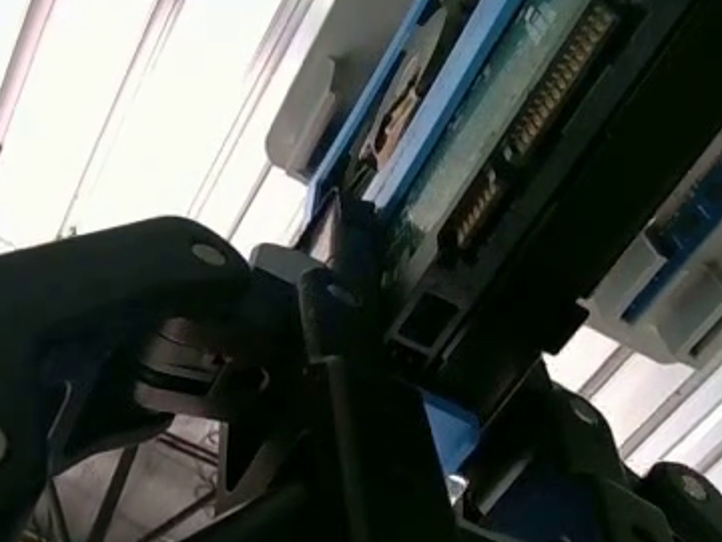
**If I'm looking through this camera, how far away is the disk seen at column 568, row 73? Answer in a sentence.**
From the viewpoint of this photo, the disk seen at column 568, row 73 is 10.3 cm away.

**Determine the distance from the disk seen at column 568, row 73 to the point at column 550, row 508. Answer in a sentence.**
The 3D distance between the disk seen at column 568, row 73 and the point at column 550, row 508 comes to 5.7 cm.

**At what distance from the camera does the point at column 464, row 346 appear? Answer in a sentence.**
From the viewpoint of this photo, the point at column 464, row 346 is 11.4 cm away.

